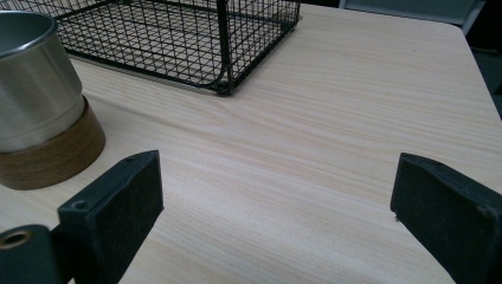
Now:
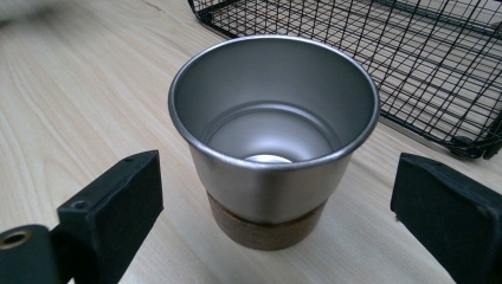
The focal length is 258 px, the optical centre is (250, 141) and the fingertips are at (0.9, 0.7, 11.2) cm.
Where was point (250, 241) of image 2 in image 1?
[20, 180]
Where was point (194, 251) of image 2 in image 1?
out of view
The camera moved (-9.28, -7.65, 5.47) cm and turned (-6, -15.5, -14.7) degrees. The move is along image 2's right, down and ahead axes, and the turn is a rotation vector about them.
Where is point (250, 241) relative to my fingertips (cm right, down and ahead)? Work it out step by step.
In image 1: (20, 180)
Lens distortion: small
Corrected for the turn = (20, 180) rotated by (6, 15.5, 14.7) degrees = (124, 107)
Shift in y = 107 − 241 = -134 px
Pixels from centre = 107 − 141 = -34 px
Depth = (focal length × move down − pixels from centre × move ahead) / shift = (258 × (-7.65) − (-34) × 5.47) / (-134) = (-1973.7 − (-185.98)) / (-134) = -1787.72 / (-134) = 13.3 cm
Right of the camera = (x − centre x) × depth / focal length = (250 − 250) × 13.3 / 258 = 0.0 cm
Down from the camera = (y − centre y) × depth / focal length = (241 − 141) × 13.3 / 258 = 5.2 cm
Offset = (right, down, depth) − fingertips = (0.0, 5.2, 13.3) − (0.9, 0.7, 11.2) = (-0.9, 4.5, 2.1) cm
Between the fingers? no
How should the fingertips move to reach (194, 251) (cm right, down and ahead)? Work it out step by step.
In image 1: out of view, so can't triangulate
Depth ≈ 14.0 cm
Right of the camera = (x − centre x) × depth / focal length = (194 − 250) × 14.0 / 258 = -3.0 cm
Down from the camera = (y − centre y) × depth / focal length = (251 − 141) × 14.0 / 258 = 6.0 cm
Offset = (right, down, depth) − fingertips = (-3.0, 6.0, 14.0) − (0.9, 0.7, 11.2) = (-3.9, 5.3, 2.8) cm
Between the fingers? no
